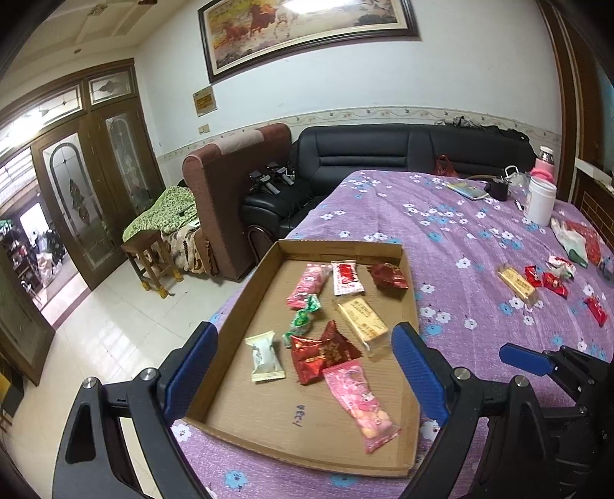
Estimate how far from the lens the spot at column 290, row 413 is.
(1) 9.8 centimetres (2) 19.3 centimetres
(2) 19.3 centimetres
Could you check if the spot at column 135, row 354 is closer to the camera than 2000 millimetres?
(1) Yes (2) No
(1) Yes
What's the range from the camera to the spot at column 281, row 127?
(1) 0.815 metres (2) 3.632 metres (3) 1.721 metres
(3) 1.721 metres
